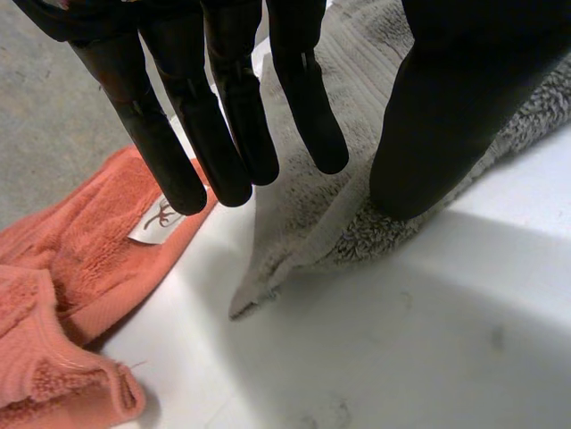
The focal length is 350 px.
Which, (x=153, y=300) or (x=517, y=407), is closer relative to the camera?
(x=517, y=407)

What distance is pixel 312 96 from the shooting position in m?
0.144

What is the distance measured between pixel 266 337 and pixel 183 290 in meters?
0.064

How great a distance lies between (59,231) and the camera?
26.8 cm

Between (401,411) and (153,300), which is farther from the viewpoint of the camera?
(153,300)

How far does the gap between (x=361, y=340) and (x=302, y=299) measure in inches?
1.10

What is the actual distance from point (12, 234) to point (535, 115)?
414 millimetres

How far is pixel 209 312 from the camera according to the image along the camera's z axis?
0.143 meters

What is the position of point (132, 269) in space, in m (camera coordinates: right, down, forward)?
(-0.086, 0.029, 0.196)

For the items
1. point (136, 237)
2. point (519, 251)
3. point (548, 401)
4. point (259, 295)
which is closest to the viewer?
point (548, 401)

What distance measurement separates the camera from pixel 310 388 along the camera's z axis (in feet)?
0.312

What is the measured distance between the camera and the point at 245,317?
129 millimetres

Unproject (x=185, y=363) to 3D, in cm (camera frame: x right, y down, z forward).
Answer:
(-3.8, 5.4, 12.9)

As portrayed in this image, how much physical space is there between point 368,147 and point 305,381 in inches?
4.32

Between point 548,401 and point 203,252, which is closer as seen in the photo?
point 548,401

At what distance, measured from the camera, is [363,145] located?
168 millimetres

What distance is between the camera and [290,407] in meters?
0.095

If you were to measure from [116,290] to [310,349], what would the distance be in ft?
0.395

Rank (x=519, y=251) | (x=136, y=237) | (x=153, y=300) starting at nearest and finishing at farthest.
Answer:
(x=519, y=251)
(x=153, y=300)
(x=136, y=237)

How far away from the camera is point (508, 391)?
0.231ft

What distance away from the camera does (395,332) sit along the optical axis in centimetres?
9.3

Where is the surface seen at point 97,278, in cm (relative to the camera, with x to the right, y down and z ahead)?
(-10.7, 3.5, 19.8)

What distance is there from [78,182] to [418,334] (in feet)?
1.940
